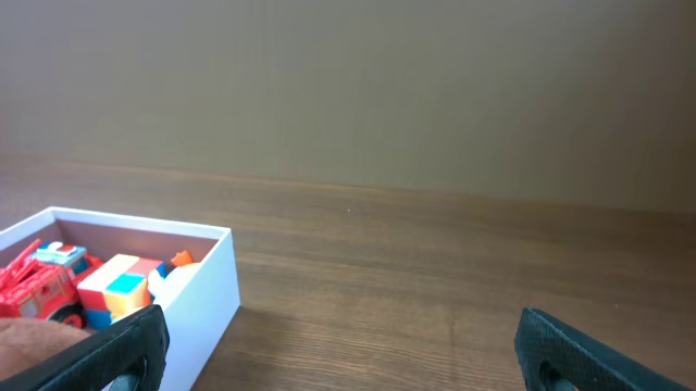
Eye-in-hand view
Operator: Which is in closer range of the fingertips, the brown plush toy at (35,338) or the small colour cube at (126,294)?
Robot: The brown plush toy.
